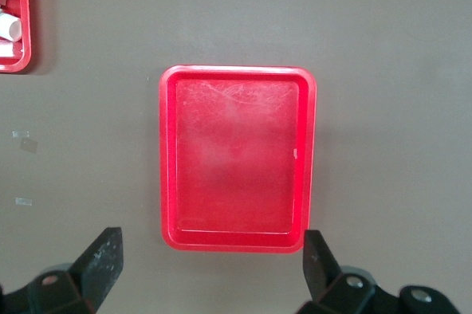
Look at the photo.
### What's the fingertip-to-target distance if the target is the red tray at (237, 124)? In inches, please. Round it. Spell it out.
Sixteen inches

